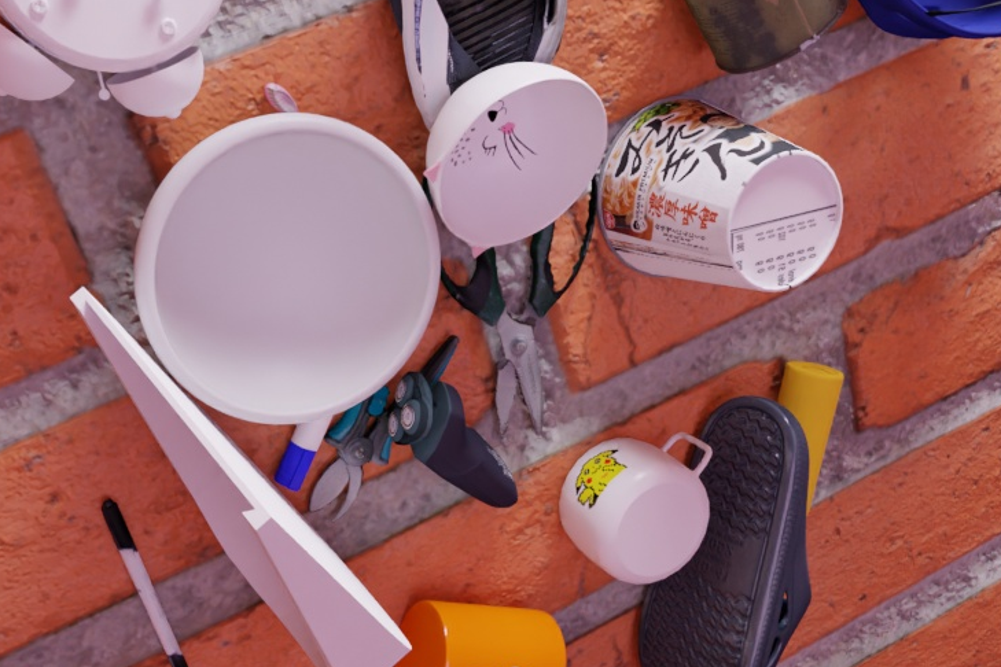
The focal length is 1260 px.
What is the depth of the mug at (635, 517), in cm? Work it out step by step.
Edges: (558, 508), (710, 508)
Real size ≈ 10.8 cm
Apparent size = 710 − 558 = 152 px
Distance from the camera = focal length × real size ÷ apparent size = 1260 × 10.8 ÷ 152 = 89.5 cm
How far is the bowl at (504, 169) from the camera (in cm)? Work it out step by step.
Edges: (512, 62), (512, 243)
Real size ≈ 10.7 cm
Apparent size = 243 − 62 = 181 px
Distance from the camera = focal length × real size ÷ apparent size = 1260 × 10.7 ÷ 181 = 74.5 cm
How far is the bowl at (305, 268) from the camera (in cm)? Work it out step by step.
Edges: (293, 112), (293, 425)
Real size ≈ 18.1 cm
Apparent size = 425 − 112 = 313 px
Distance from the camera = focal length × real size ÷ apparent size = 1260 × 18.1 ÷ 313 = 72.9 cm
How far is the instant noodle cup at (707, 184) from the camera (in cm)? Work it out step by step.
Edges: (598, 195), (842, 195)
Real size ≈ 15.7 cm
Apparent size = 842 − 598 = 244 px
Distance from the camera = focal length × real size ÷ apparent size = 1260 × 15.7 ÷ 244 = 81.1 cm
